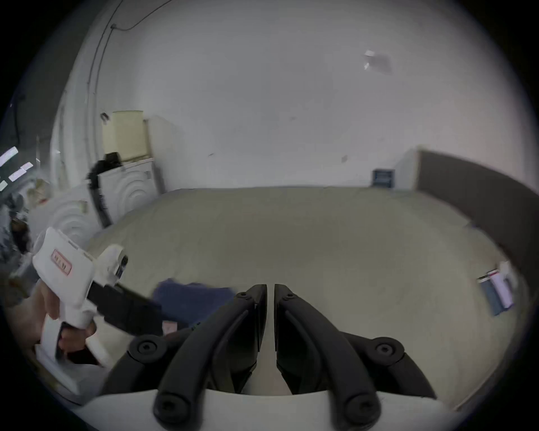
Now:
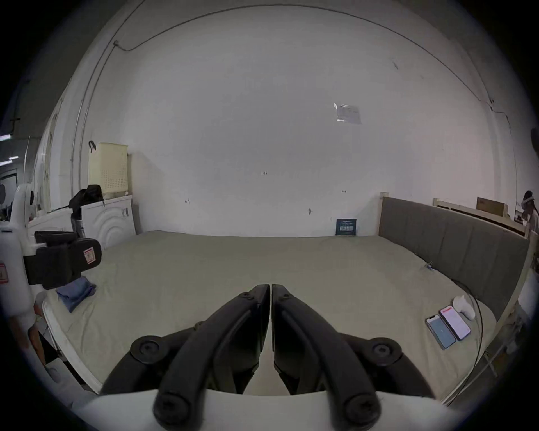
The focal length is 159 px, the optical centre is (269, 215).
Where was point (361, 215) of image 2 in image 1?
[398, 168]
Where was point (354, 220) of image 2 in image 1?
[391, 172]
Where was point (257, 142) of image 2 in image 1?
[283, 87]
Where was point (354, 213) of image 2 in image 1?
[392, 164]
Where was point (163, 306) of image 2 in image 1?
[183, 257]
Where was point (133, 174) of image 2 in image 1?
[152, 138]
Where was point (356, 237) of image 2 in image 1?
[394, 190]
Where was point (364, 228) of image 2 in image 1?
[403, 181]
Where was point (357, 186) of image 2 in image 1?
[394, 136]
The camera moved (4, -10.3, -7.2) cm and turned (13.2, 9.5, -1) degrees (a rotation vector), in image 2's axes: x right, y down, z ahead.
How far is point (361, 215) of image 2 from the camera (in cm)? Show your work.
Same point in image 1: (398, 168)
Lens distortion: too large to triangulate
Depth ≈ 113.9 cm
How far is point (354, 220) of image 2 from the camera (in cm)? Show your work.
Same point in image 1: (391, 172)
Lens distortion: too large to triangulate
Depth ≈ 115.0 cm
